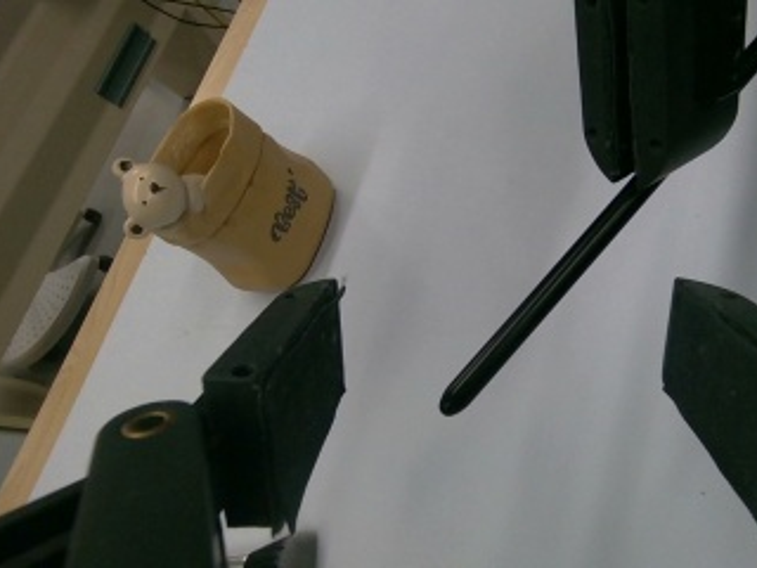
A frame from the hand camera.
**Question:** Width across the cup, please. Answer in centimeters. Round it. Return JSON.
**Answer:** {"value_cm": 10}

**Question:** Is it the pen or the cup that's closer to the camera? Return JSON.
**Answer:** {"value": "pen"}

